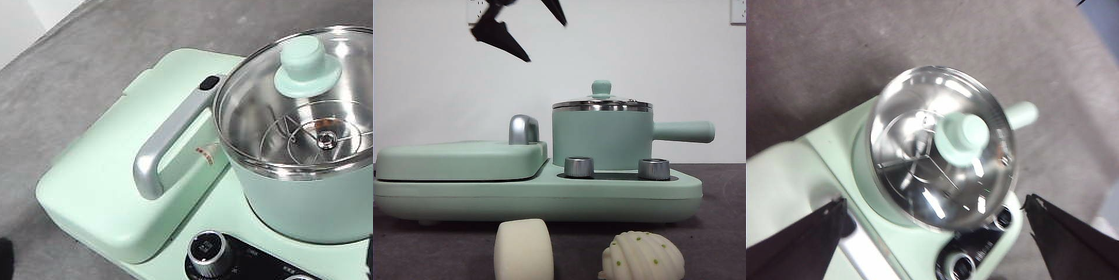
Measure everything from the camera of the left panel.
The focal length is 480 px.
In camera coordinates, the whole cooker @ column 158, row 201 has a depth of 42.1 centimeters.
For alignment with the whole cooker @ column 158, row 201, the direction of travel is left.
